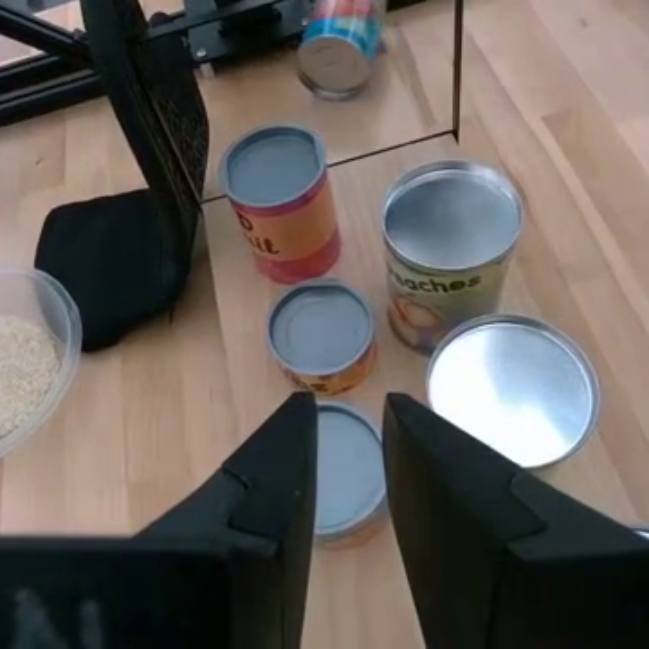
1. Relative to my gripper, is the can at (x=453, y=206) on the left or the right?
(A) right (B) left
A
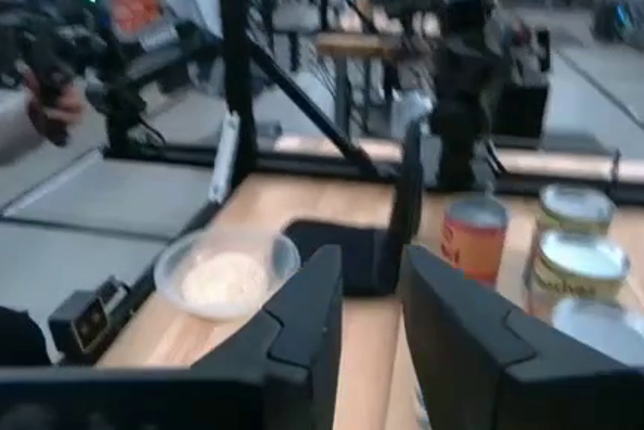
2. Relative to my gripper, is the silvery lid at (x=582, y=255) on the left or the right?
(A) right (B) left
A
